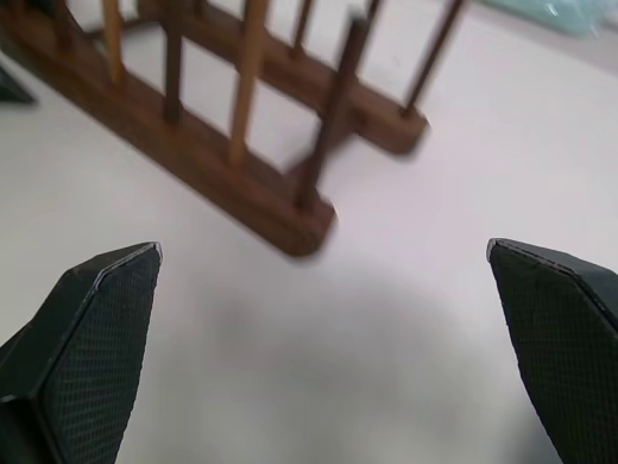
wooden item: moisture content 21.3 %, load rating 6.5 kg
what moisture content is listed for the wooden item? The wooden item's moisture content is listed as 21.3 %.
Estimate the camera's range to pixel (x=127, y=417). 8.1 centimetres.
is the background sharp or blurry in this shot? blurry, out of focus
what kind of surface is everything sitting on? It's a plain, smooth white surface, probably a tabletop.
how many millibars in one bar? There are 1000 millibars in one bar.
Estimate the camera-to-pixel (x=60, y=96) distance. 23.4 centimetres.
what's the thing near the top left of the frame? a wooden dish rack
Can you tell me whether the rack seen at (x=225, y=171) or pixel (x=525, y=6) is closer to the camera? The rack seen at (x=225, y=171).
